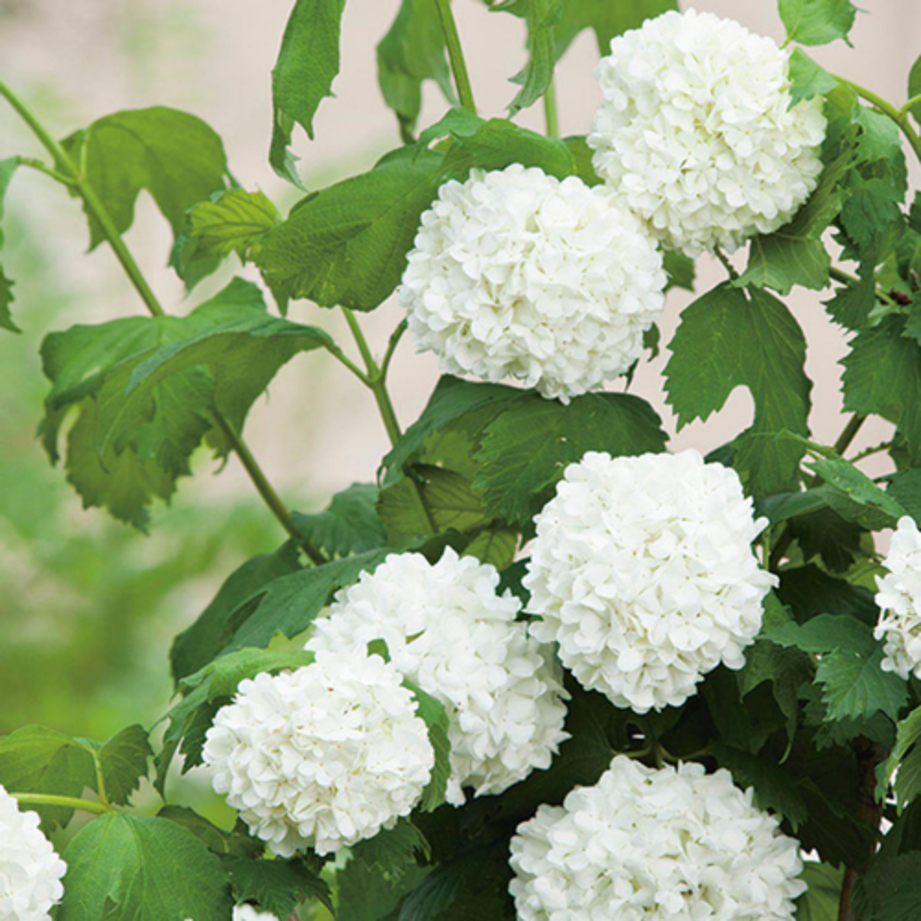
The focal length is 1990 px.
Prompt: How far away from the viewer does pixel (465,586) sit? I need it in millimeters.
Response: 545 mm

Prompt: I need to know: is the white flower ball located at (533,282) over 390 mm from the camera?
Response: yes

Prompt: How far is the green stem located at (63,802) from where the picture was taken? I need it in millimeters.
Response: 520 mm

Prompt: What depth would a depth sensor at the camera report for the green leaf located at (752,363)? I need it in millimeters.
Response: 573 mm

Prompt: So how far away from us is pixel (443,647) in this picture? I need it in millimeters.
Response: 532 mm

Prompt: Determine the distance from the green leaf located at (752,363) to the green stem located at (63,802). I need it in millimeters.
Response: 227 mm

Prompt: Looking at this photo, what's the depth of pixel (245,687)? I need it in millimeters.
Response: 504 mm

